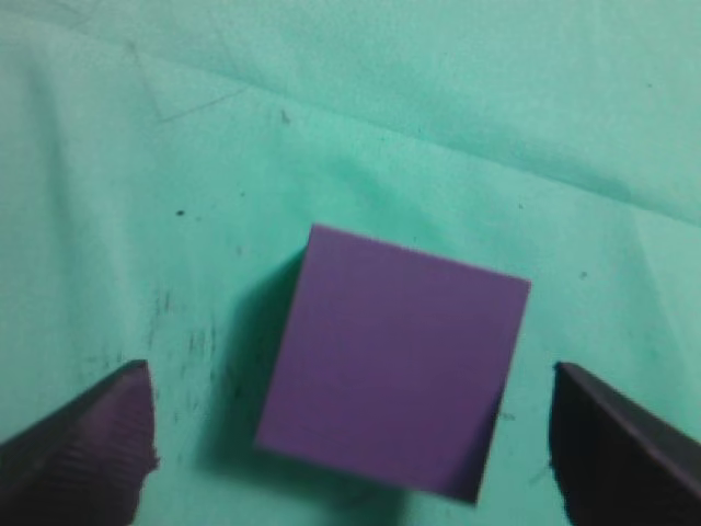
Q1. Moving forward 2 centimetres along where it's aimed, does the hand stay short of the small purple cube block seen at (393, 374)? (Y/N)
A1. N

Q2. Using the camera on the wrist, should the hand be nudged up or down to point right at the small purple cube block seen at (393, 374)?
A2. down

